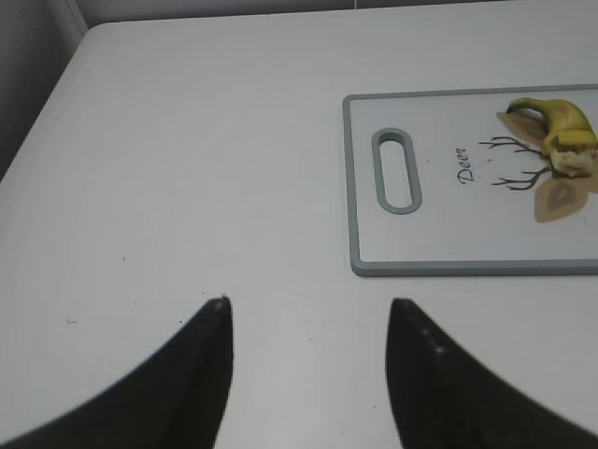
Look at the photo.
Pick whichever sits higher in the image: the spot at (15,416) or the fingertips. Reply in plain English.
In the image, the fingertips appear higher than the spot at (15,416).
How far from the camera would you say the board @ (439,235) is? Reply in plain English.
15.4 inches or so.
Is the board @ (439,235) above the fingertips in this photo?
Yes.
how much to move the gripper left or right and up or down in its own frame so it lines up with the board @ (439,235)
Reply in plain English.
It's 4.5 inches right and 3.3 inches down in the gripper's frame.
